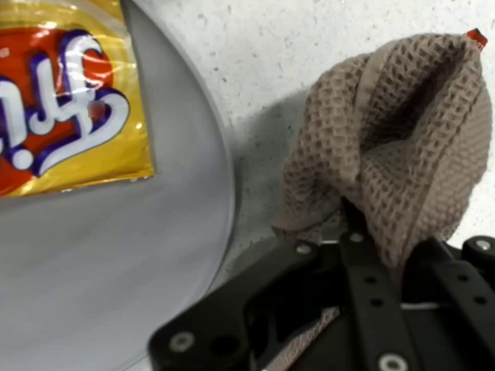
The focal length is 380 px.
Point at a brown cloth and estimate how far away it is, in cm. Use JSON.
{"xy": [429, 155], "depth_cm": 11.7}
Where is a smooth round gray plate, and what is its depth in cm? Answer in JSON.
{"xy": [187, 232], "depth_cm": 21.9}
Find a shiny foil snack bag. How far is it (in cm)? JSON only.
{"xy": [69, 118], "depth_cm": 15.7}
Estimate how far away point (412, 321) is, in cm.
9.0
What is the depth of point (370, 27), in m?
0.208
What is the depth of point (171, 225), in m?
0.215
